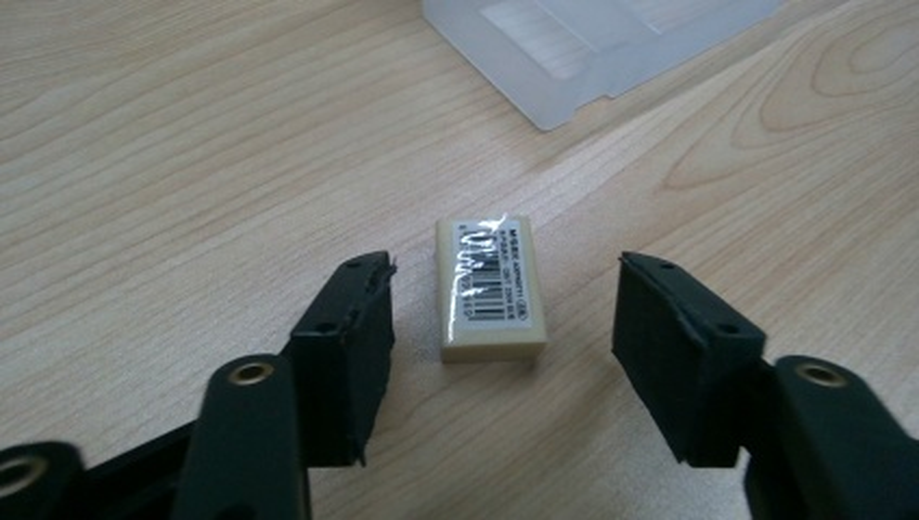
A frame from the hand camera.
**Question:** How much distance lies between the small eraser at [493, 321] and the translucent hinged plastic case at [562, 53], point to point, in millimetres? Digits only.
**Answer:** 108

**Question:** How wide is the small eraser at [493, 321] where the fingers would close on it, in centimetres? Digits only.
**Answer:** 2.2

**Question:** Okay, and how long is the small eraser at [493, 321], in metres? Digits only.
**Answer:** 0.033

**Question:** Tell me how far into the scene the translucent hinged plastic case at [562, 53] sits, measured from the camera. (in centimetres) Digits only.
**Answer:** 16.2

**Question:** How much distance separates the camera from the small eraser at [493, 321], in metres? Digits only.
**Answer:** 0.101

